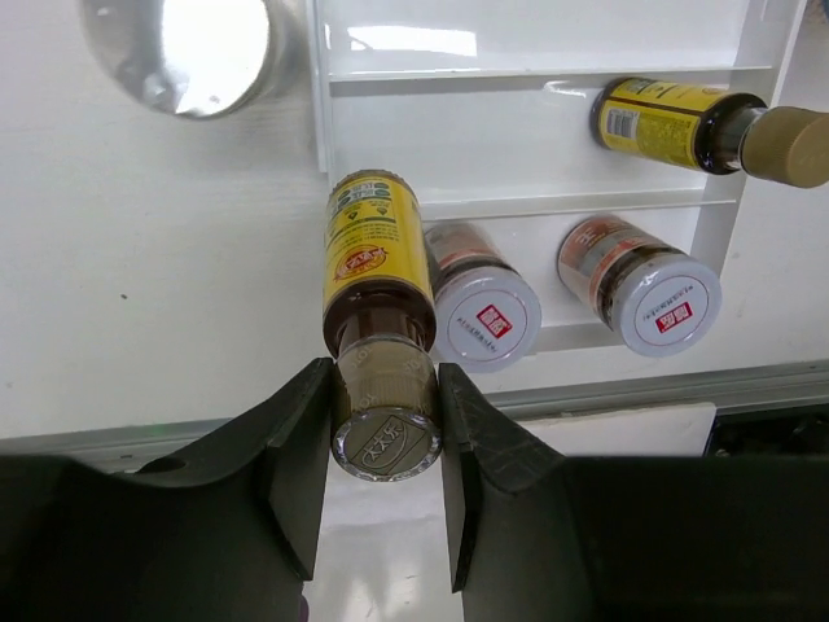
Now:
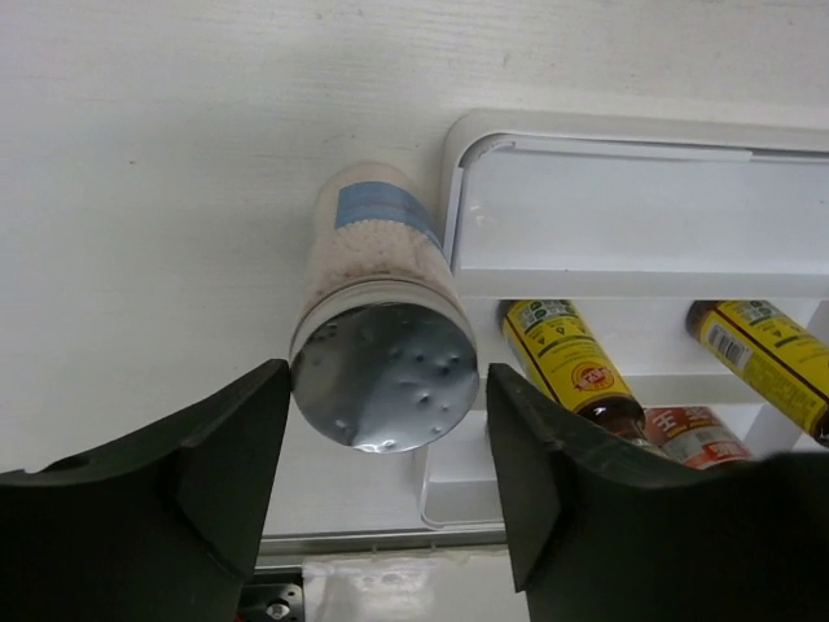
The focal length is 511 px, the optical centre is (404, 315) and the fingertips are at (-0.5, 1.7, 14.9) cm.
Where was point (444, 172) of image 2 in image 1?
out of view
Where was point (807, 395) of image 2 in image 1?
[684, 120]
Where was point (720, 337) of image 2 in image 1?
[615, 119]
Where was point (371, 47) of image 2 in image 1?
out of view
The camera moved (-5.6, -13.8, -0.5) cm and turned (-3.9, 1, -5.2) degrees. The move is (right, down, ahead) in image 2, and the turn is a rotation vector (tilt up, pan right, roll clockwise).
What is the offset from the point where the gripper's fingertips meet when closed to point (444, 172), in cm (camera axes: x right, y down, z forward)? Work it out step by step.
Same point in image 1: out of view, so can't triangulate
Depth: about 25.6 cm
Right of the camera = (x - centre x) * depth / focal length = (444 - 404) * 25.6 / 511 = 2.0 cm
Down from the camera = (y - centre y) * depth / focal length = (172 - 315) * 25.6 / 511 = -7.2 cm
From the fingertips = (right, down, depth) - fingertips = (2.0, -7.2, 25.6) - (-0.5, 1.7, 14.9) = (2.5, -8.9, 10.7) cm
Is that point where the fingertips would close? no
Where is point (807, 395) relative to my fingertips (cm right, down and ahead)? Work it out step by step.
Same point in image 1: (684, 120)
Lens distortion: small
With the camera's turn undone = (684, 120) rotated by (3.9, -1, 5.2) degrees = (698, 108)
Disparity in y = 108 - 395 = -287 px
Pixels from centre = 108 - 315 = -207 px
Depth = (focal length * move down - pixels from centre * move ahead) / disparity = (511 * (-13.8) - (-207) * (-0.5)) / (-287) = (-7051.8 - 103.5) / (-287) = -7155.3 / (-287) = 24.9 cm
Right of the camera: about 20.0 cm
Down from the camera: about 4.0 cm
From the fingertips = (right, down, depth) - fingertips = (20.0, 4.0, 24.9) - (-0.5, 1.7, 14.9) = (20.5, 2.3, 10.0) cm
Is that point where the fingertips would close? no
